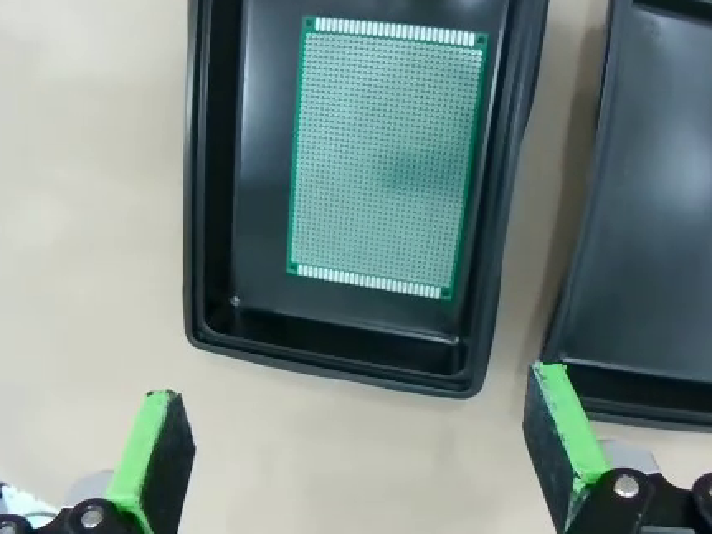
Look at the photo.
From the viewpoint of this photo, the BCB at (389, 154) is 0.254 m away.
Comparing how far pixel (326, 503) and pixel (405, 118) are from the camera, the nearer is pixel (405, 118).
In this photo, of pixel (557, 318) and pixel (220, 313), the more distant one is pixel (220, 313).
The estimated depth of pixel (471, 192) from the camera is 0.251 m.
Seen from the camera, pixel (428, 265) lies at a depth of 0.267 m.
